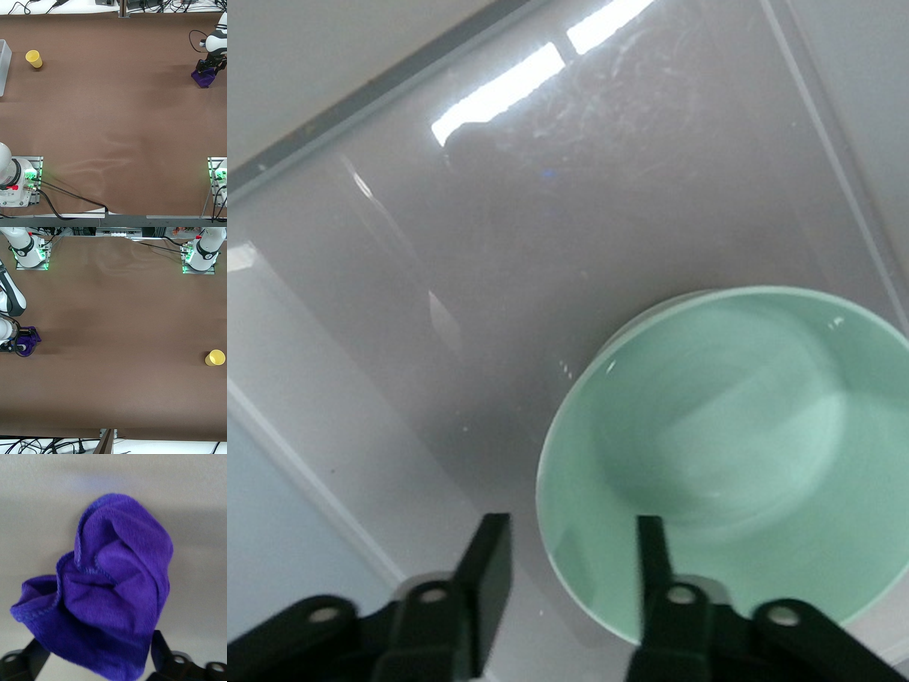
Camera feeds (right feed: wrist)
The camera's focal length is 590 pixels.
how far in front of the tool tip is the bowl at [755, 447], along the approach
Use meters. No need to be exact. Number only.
0.05

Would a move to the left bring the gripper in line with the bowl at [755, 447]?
No.

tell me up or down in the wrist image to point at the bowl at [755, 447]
up

